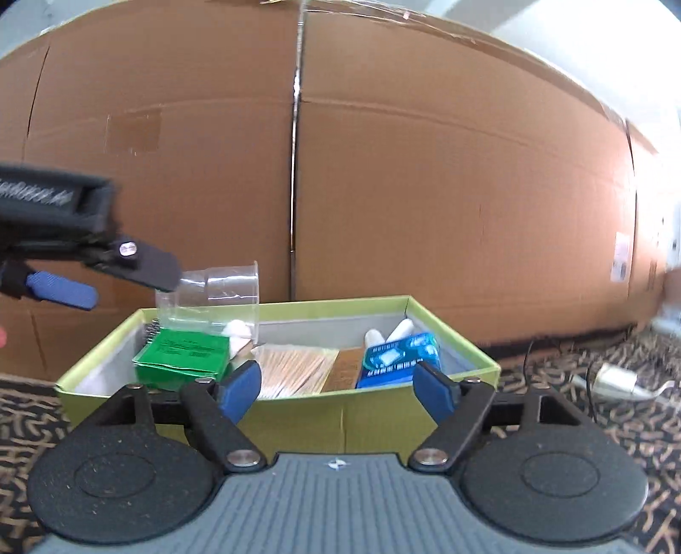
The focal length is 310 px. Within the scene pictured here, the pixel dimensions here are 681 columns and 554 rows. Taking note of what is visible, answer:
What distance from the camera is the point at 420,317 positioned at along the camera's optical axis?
0.919 ft

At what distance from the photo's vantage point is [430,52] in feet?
1.046

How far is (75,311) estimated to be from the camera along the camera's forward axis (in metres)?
0.300

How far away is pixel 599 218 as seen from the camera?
1.378 ft

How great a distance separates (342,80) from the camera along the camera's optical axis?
310 mm

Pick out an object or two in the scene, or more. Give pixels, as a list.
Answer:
- tray (298, 416)
- swabs (294, 373)

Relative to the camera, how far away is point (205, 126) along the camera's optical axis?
0.295 meters

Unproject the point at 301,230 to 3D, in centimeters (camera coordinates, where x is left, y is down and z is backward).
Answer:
(3.5, -6.2, -33.6)

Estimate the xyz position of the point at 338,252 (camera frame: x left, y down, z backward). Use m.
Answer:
(-0.004, -0.040, -0.347)

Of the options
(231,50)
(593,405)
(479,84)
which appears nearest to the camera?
(593,405)

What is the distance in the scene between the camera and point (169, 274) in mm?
153

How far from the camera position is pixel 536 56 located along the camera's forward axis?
1.152 ft

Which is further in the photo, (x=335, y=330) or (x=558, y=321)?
(x=558, y=321)

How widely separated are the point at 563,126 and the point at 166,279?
582mm

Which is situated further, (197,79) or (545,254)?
(545,254)

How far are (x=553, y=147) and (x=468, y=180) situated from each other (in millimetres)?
195

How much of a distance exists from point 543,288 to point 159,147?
0.555 meters

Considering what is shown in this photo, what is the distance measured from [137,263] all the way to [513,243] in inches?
17.01
